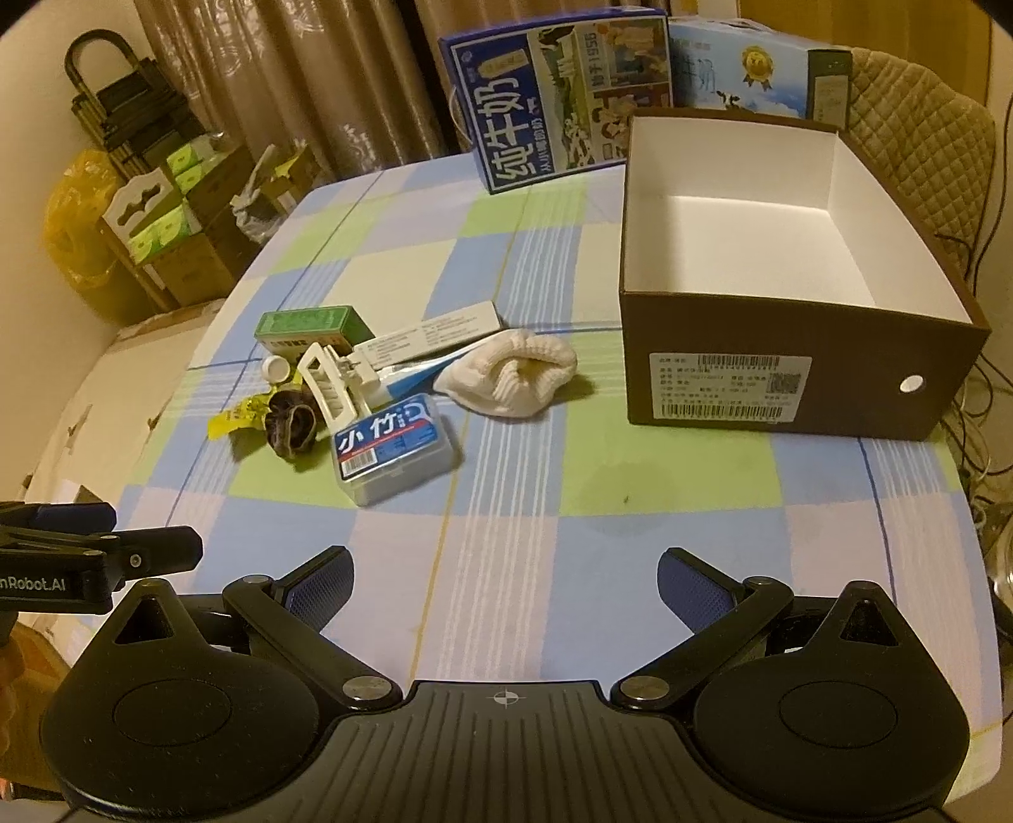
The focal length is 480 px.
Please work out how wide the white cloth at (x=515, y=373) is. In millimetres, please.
90 mm

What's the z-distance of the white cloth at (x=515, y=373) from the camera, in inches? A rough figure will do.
13 in

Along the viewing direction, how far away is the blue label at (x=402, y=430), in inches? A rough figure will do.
13 in

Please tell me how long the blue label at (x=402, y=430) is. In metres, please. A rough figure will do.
0.08 m

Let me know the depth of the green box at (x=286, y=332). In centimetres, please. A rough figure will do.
41 cm

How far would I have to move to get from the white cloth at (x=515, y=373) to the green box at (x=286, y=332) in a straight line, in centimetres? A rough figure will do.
24 cm

